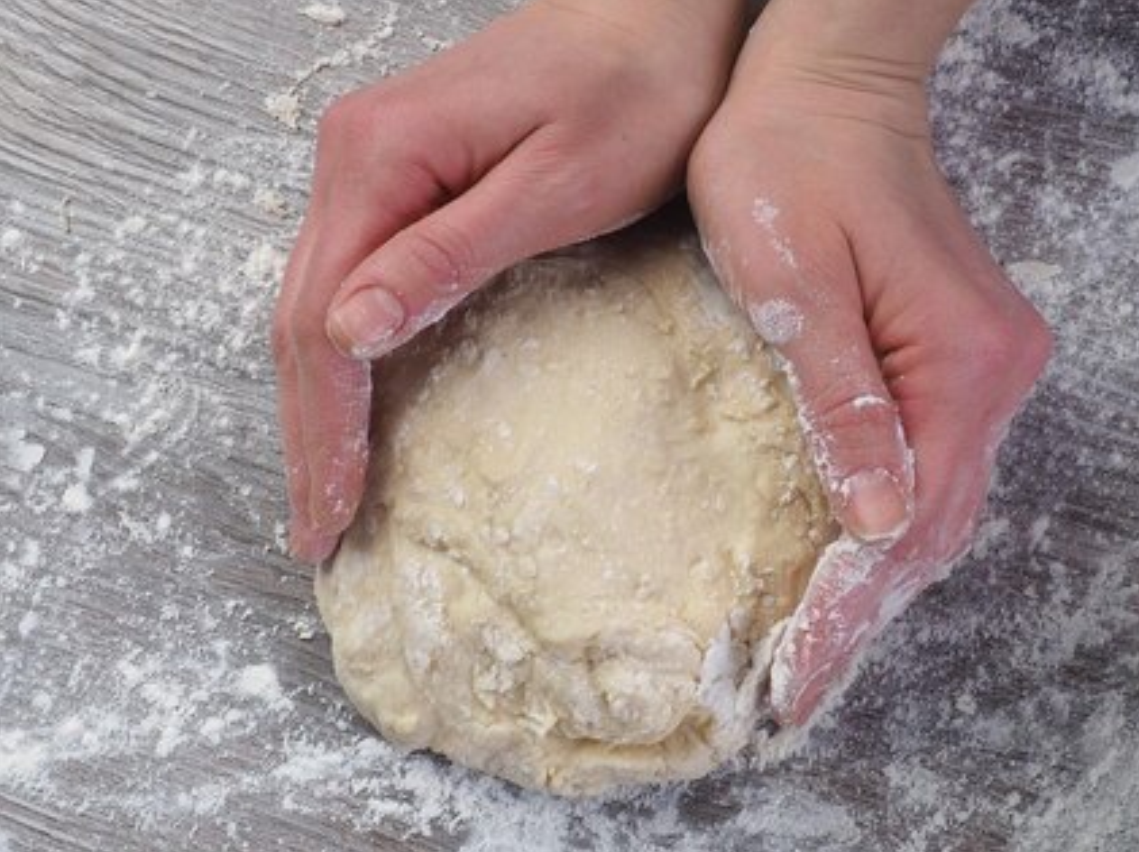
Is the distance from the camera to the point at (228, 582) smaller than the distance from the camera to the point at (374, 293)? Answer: no
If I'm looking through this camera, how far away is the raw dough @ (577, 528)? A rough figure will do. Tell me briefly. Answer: About 650 mm.
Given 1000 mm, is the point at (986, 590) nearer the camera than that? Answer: yes
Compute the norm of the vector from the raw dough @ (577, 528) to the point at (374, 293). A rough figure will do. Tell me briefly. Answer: Best guess: 87 mm.
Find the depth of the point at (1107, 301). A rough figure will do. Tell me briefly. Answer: That's 719 mm.
